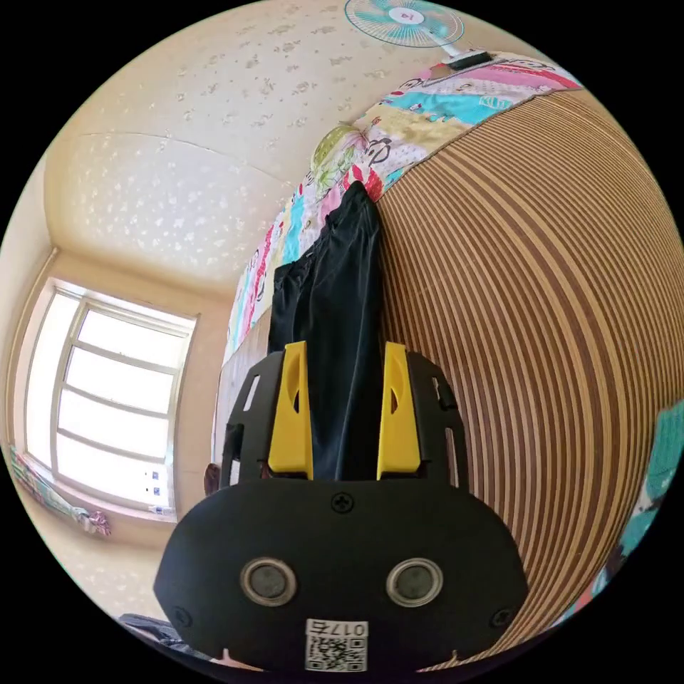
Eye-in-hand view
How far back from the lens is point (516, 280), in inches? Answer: about 4.7 in
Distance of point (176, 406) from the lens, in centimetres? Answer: about 118.9 cm
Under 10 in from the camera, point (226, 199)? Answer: no
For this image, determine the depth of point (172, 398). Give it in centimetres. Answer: about 127.2 cm
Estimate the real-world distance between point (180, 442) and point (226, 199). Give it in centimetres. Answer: about 168.0 cm
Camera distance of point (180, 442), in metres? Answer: about 1.124 m
